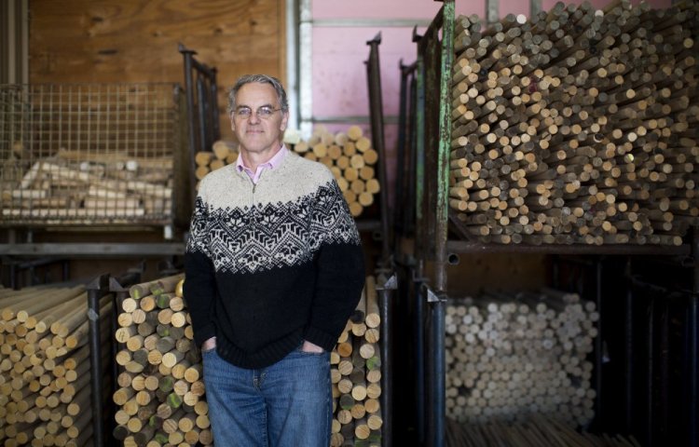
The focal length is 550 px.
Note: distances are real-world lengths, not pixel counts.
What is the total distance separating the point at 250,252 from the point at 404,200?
2438mm

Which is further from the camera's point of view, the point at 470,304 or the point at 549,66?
the point at 470,304

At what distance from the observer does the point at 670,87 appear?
3.13m

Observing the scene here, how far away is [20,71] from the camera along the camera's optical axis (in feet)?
15.6

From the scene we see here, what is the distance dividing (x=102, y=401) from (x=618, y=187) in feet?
10.1

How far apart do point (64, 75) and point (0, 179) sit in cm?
120

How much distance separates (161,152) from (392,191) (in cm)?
197

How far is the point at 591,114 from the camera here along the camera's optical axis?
10.2 ft

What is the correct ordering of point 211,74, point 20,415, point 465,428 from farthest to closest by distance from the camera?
point 211,74 → point 465,428 → point 20,415

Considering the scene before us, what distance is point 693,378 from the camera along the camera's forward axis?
124 inches

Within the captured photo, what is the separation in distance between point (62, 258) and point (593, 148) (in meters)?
4.31

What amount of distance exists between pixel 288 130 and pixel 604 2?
3.03m

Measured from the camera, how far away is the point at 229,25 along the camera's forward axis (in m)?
4.79

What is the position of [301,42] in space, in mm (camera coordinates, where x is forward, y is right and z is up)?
(4730, -410, 1547)

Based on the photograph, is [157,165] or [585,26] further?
[157,165]

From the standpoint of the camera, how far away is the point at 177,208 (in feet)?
13.4

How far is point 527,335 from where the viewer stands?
3.95m

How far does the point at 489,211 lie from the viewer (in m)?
3.05

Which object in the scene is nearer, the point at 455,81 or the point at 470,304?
the point at 455,81

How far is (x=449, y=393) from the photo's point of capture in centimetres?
392

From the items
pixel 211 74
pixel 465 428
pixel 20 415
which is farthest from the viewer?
pixel 211 74

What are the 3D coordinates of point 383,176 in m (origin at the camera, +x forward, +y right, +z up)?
(3.93, 0.24, 0.33)

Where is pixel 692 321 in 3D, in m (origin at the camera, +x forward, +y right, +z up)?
(3.17, 1.96, -0.56)
